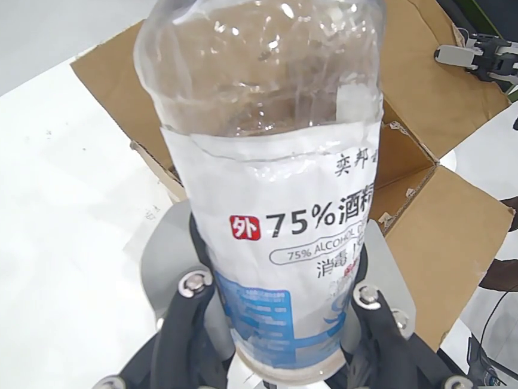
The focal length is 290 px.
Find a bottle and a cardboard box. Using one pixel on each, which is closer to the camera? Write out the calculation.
Bottle: at (259, 48), depth: about 5.9 cm
Cardboard box: at (444, 230), depth: about 36.0 cm
Depths: 5.9 < 36.0
Closer: bottle
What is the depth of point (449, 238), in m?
0.356
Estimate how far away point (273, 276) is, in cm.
8.5
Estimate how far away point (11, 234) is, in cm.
38.7
